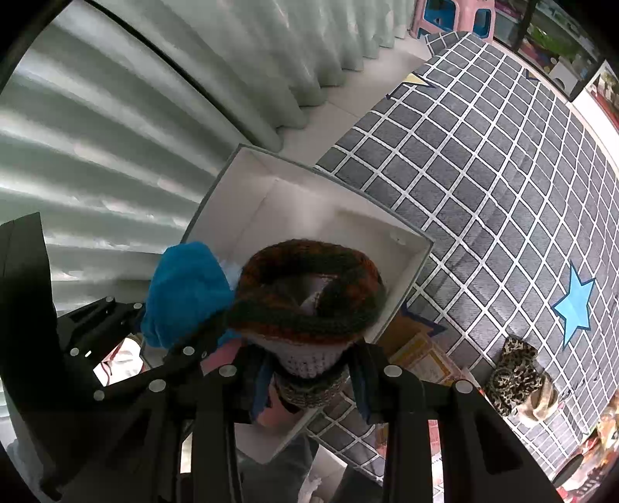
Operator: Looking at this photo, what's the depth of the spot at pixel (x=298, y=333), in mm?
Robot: roughly 76 mm
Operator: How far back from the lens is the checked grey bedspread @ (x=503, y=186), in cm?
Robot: roughly 23 cm
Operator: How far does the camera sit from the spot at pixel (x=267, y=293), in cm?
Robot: roughly 9 cm
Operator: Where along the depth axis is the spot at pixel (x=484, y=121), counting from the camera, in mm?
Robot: roughly 232 mm
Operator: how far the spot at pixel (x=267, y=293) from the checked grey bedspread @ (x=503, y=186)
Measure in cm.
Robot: roughly 32 cm
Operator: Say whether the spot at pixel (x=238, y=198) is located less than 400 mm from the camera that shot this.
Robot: yep
